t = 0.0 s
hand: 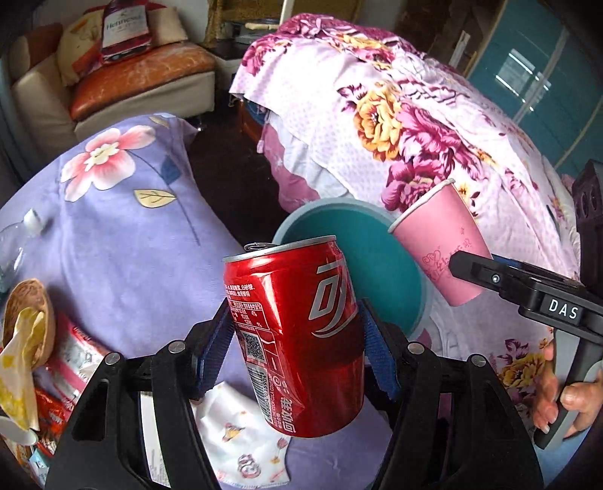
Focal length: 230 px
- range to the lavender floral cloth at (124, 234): 19 centimeters.
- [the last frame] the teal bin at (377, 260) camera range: 39 centimeters.
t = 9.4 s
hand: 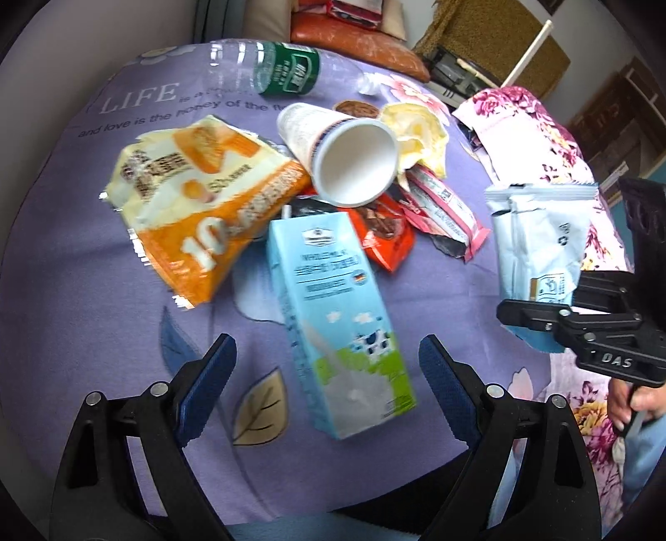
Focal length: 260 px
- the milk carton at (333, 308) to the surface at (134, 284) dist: 13 centimeters.
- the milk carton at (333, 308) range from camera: 13 centimeters.
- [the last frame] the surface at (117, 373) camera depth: 11 centimeters.
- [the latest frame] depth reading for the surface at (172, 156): 11 centimeters.
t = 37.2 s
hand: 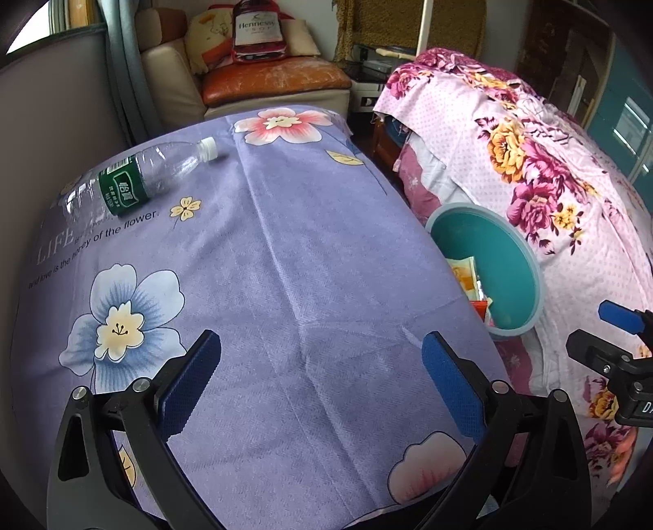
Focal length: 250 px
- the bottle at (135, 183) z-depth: 23 centimeters.
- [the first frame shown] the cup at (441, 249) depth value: 14 centimeters.
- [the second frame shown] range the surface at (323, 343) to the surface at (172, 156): 12 centimeters.
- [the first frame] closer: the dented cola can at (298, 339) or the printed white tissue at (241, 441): The dented cola can.
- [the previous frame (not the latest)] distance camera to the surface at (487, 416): 6 centimeters.
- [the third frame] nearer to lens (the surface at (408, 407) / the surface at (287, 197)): The surface at (408, 407).
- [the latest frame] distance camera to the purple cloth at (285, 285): 21 centimeters.
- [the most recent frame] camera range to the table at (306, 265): 22 centimeters.
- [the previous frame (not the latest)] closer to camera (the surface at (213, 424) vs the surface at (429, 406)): The surface at (213, 424).
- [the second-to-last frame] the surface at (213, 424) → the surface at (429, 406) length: 14 centimeters.
